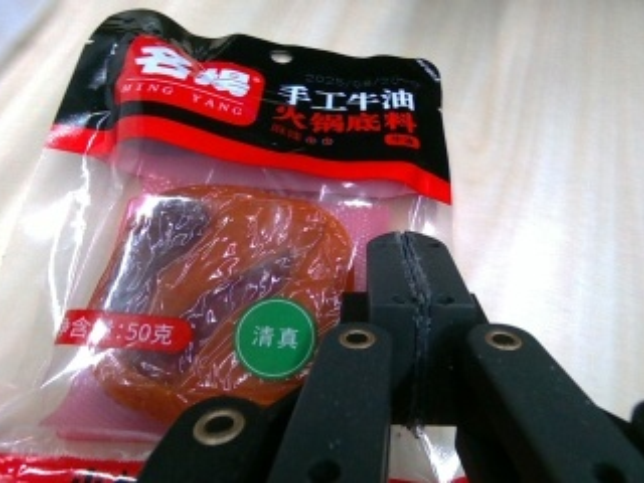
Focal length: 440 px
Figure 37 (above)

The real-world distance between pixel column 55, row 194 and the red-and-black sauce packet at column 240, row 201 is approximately 2.3 inches.
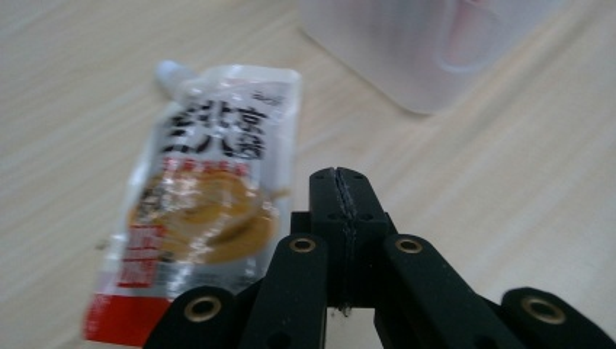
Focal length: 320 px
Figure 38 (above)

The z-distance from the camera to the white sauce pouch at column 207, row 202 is 6.4 inches.
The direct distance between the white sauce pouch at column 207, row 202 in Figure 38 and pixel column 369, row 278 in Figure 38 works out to 4.3 inches.
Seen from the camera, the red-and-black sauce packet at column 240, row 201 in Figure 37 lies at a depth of 4.7 inches.
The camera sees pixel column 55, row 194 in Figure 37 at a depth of 5.3 inches.
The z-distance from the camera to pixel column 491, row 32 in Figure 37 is 6.9 inches.
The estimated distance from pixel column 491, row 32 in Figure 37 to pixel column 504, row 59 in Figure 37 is 0.6 inches.
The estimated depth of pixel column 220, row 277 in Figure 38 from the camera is 5.7 inches.
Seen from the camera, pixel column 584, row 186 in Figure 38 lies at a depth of 7.3 inches.
